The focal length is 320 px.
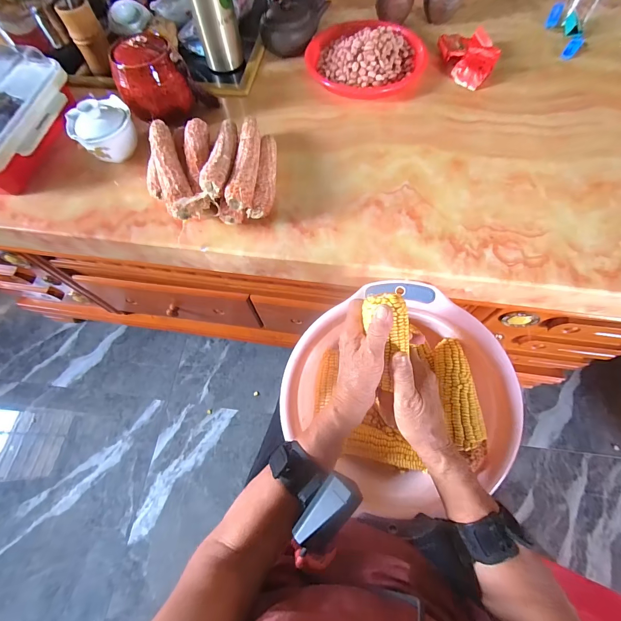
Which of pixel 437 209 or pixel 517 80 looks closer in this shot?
pixel 437 209

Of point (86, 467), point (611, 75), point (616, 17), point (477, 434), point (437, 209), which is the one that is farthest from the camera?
point (86, 467)

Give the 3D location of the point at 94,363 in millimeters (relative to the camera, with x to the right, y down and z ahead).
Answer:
(-589, 144, 878)

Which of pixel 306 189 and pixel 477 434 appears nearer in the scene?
pixel 477 434

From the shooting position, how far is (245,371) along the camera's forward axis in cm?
89.7

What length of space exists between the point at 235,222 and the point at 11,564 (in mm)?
912

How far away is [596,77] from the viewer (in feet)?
1.685

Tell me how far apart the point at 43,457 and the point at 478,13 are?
1.383m

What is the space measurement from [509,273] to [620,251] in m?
0.141

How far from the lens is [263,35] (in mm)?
575

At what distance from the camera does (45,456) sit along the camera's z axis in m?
0.814

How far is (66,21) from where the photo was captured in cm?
52.2

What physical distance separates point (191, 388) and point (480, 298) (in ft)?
2.445

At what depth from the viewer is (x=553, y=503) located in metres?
0.763

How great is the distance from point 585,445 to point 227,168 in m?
1.035

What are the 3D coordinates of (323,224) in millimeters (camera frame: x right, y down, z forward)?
(17, -116, 433)

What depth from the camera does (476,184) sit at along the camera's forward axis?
1.446 feet

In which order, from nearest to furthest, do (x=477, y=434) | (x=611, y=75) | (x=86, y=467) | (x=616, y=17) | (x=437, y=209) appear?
1. (x=477, y=434)
2. (x=437, y=209)
3. (x=611, y=75)
4. (x=616, y=17)
5. (x=86, y=467)

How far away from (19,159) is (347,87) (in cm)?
49.9

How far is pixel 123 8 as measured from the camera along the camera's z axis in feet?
1.946

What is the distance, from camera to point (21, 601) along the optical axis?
27.03 inches

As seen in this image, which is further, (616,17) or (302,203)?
(616,17)

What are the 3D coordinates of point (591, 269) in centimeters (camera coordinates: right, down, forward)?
(33.5, -4.9, 38.2)
